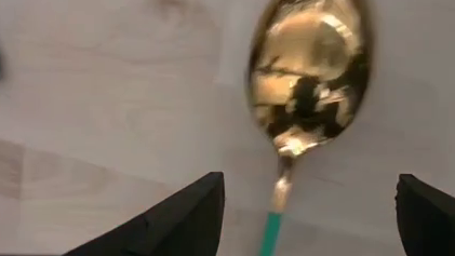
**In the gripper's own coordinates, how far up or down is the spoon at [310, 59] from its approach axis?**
3.6 centimetres up

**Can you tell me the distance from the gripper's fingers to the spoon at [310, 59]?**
~4.0 centimetres

